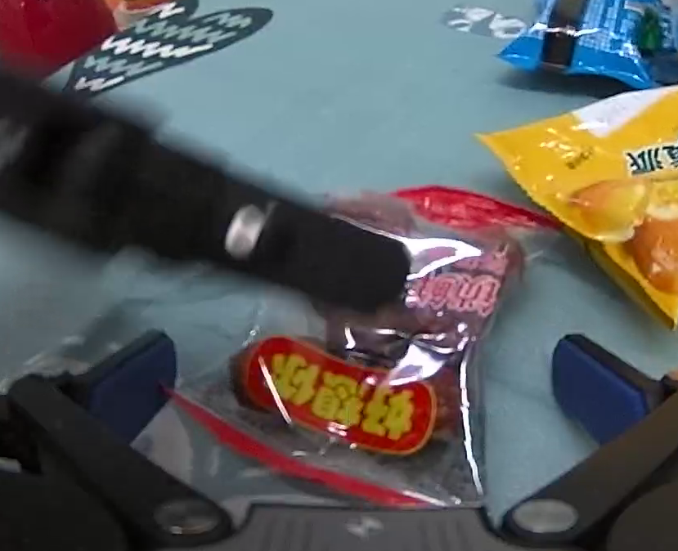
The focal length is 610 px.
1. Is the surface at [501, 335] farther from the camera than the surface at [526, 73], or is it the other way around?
the surface at [526, 73]
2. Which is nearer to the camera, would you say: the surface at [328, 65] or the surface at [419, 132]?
the surface at [419, 132]
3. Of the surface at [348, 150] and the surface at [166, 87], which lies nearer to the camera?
the surface at [348, 150]
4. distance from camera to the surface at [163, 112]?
30.2 cm
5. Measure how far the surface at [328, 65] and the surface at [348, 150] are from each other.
8.0 cm
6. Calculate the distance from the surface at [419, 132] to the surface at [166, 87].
15.7 cm
